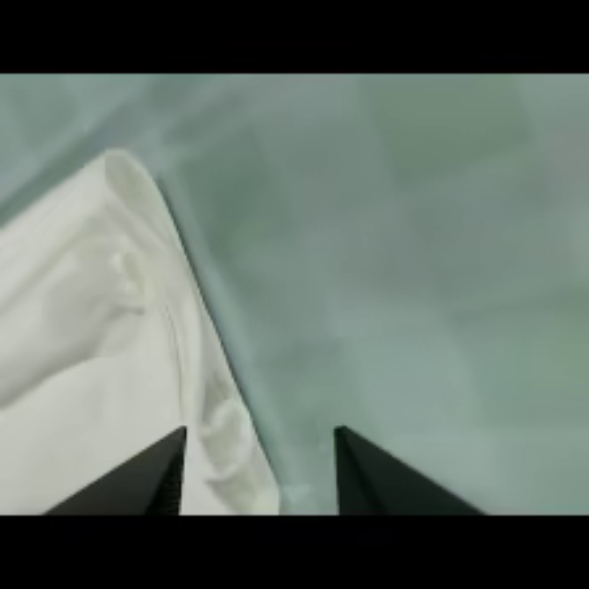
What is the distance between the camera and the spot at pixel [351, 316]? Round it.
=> about 0.23 m
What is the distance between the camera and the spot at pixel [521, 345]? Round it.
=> about 0.19 m
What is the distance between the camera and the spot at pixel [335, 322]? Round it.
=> about 0.23 m
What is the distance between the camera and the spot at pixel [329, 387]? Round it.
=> about 0.24 m
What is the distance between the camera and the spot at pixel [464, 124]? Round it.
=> about 0.18 m
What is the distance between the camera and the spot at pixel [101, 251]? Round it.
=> about 0.30 m
